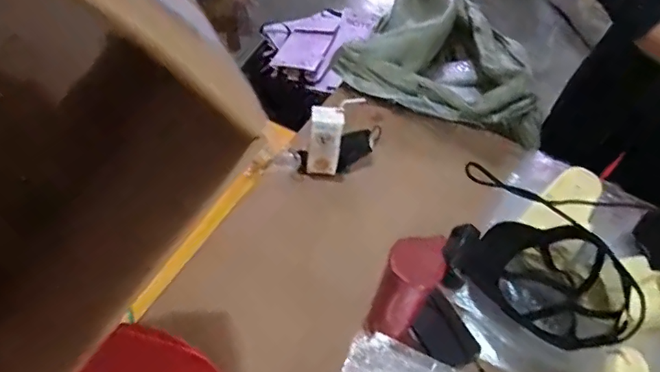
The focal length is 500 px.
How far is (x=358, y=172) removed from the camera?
0.960 meters

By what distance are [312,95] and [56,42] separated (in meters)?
0.882

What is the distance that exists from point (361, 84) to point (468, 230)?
1.371 ft

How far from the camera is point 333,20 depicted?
1.382m

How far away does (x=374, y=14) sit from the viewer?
1347 millimetres

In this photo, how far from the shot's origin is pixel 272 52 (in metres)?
1.329

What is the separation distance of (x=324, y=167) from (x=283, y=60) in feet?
1.578

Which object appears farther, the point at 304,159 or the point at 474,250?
the point at 304,159

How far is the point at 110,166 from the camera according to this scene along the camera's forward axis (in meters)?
0.543

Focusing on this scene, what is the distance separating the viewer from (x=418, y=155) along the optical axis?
986 millimetres

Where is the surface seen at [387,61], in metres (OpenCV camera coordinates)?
(0.127, -0.273, 1.089)

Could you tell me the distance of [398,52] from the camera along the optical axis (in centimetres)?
109.2

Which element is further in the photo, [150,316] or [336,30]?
[336,30]

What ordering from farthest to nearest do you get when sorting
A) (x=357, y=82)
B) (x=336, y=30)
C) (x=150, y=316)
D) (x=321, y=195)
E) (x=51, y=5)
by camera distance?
(x=336, y=30)
(x=357, y=82)
(x=321, y=195)
(x=150, y=316)
(x=51, y=5)

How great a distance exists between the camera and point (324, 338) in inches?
31.54

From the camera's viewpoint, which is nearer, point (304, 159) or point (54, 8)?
point (54, 8)

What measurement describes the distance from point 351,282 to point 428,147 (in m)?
0.339

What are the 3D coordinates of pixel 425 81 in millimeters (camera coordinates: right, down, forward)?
(206, -227, 1075)

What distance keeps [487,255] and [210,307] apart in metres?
0.452

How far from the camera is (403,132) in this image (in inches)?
39.93

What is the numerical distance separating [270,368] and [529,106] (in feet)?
2.434

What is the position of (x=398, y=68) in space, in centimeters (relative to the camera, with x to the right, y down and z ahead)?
(15.3, -26.2, 110.3)

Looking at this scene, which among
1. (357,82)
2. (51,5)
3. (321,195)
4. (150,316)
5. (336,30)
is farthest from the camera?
(336,30)
